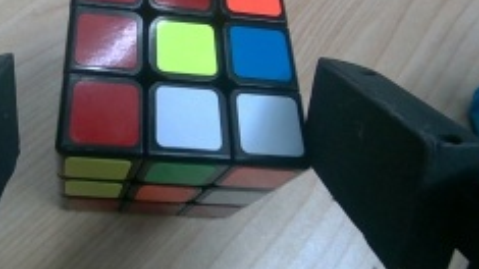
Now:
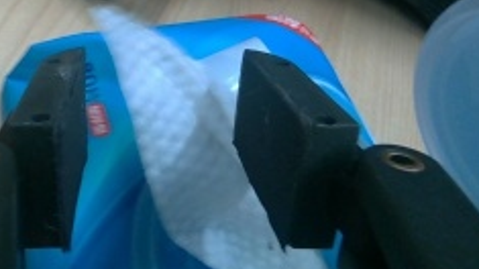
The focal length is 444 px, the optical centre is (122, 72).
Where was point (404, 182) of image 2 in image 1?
on the gripper
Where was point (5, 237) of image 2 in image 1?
on the gripper
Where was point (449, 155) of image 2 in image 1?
out of view
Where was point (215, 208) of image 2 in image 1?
out of view
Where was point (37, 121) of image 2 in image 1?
on the gripper
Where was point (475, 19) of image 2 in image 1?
out of view
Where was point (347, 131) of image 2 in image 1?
on the gripper
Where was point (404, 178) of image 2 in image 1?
on the gripper
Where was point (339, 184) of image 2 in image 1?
on the gripper
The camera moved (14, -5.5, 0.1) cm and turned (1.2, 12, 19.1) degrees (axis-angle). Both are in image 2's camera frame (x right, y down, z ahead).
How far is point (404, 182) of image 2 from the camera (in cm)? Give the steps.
In image 1: it moves with the camera, so can't triangulate
Depth by eye ≈ 6.5 cm
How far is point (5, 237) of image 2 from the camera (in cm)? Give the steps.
In image 1: it moves with the camera, so can't triangulate
Depth by eye ≈ 5.6 cm
